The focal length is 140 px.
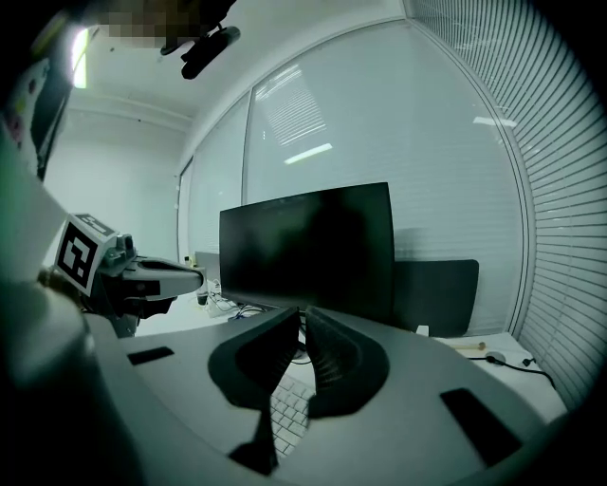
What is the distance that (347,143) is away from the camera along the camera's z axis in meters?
0.51

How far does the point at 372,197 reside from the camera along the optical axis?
34.8cm

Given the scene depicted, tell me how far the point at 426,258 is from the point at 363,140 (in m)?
0.49

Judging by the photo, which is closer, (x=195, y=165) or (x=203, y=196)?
(x=203, y=196)

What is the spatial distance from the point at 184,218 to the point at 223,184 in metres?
1.33

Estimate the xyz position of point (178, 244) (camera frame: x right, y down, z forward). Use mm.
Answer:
(-2179, 94, 2033)

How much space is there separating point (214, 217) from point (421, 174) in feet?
4.57

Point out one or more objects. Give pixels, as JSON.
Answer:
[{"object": "keys", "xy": [289, 413]}]

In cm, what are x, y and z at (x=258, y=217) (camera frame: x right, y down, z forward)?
(-15.7, -7.3, 48.0)

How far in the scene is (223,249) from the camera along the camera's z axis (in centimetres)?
54.5

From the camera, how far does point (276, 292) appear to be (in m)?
0.44

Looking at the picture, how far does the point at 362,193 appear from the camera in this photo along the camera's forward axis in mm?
358

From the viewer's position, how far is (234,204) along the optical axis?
3.101 ft

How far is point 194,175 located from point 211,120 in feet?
2.54

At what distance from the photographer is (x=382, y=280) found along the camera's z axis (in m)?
0.33

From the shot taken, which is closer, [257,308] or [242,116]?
[257,308]

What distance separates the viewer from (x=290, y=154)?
0.67 meters

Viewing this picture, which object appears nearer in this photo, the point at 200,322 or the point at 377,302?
the point at 377,302
